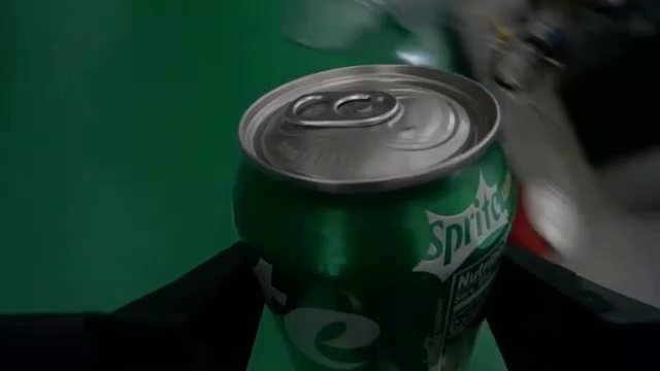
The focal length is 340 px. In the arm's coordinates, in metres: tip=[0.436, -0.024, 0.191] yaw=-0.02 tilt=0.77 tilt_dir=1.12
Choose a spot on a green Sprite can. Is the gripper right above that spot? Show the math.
Green Sprite can: pixel (371, 222)
Spot straight below the gripper: (365, 245)
Error right in the picture ≈ -0.019 m
Error up in the picture ≈ -0.001 m
Picture right, in the arm's axes = (cos(yaw), sin(yaw)) = (cos(-0.02), sin(-0.02)) = (1.000, -0.020)
Picture up, in the arm's axes = (-sin(yaw), cos(yaw)) = (0.020, 1.000)
Move = error right × picture right + error up × picture up = -0.019 × (1.000, -0.020) + (-0.001) × (0.020, 1.000) = (-0.019, -0.001) m
Goal = tip + move = (0.436, -0.024) + (-0.019, -0.001) = (0.417, -0.025) m
Length of the move = √((-0.019)² + (-0.001)²) = 0.019 m
Lined up (within 0.02 m)? 0.019 < 0.02, so yes
